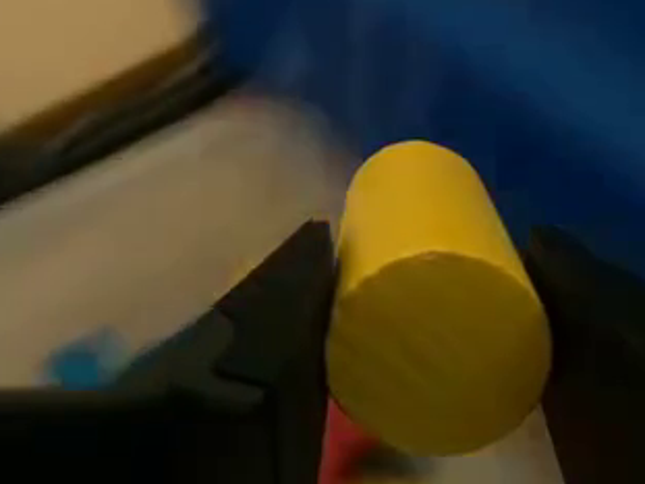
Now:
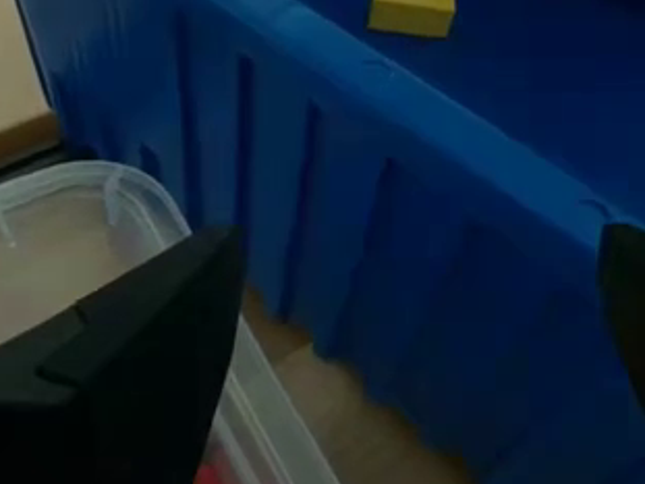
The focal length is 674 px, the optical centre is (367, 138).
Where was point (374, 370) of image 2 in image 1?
hidden
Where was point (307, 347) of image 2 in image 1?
hidden
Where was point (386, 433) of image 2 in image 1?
hidden
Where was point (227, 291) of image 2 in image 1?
on the gripper
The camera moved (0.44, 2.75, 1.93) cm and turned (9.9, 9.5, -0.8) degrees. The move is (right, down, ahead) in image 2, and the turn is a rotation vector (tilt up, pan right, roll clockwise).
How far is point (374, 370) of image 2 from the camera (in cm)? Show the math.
Same point in image 1: hidden, so can't triangulate
Depth ≈ 30.1 cm
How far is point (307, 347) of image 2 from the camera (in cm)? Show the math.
Same point in image 1: hidden, so can't triangulate
Depth ≈ 34.3 cm
